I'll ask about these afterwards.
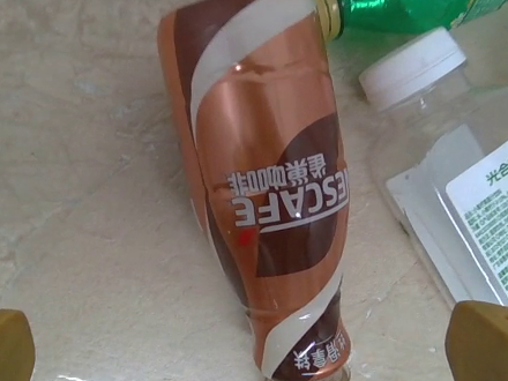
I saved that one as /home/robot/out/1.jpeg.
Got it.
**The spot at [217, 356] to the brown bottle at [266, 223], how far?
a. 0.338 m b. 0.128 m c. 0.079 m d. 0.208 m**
c

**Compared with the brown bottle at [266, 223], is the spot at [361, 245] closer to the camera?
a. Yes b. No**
b

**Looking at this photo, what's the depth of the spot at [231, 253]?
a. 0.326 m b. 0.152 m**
b

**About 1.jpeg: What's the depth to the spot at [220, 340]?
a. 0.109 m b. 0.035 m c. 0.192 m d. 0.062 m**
c

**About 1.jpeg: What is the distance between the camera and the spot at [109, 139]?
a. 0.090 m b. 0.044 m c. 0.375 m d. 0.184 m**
d

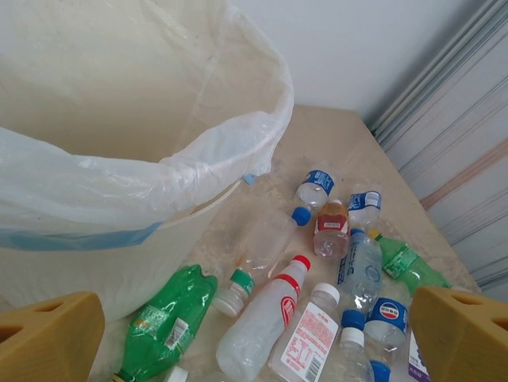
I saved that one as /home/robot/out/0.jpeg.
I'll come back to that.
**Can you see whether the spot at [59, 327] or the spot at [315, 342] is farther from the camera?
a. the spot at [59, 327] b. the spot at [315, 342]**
b

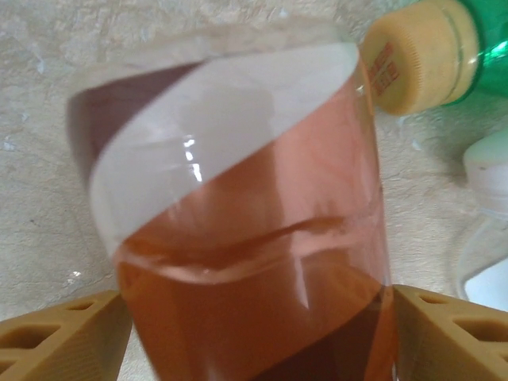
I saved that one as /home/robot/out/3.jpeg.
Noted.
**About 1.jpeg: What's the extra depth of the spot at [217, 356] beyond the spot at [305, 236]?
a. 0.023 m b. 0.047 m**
b

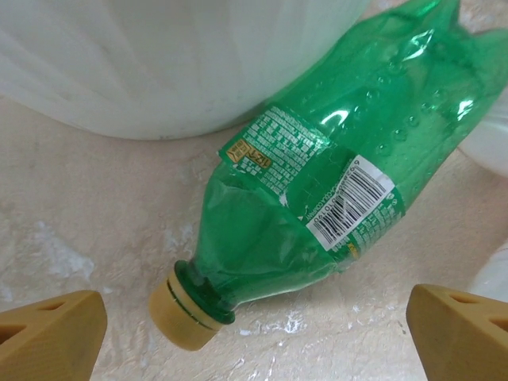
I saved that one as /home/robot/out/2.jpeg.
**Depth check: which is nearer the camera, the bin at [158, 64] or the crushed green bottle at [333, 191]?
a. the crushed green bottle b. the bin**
b

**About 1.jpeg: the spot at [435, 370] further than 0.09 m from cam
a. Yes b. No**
a

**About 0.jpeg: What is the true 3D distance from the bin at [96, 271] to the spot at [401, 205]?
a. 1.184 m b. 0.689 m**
b

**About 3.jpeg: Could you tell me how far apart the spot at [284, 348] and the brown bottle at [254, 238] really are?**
0.023 m

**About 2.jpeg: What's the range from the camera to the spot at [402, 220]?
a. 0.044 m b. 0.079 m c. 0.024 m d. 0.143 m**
d

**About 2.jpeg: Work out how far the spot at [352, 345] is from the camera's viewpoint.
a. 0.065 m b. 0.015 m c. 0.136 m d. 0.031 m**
c

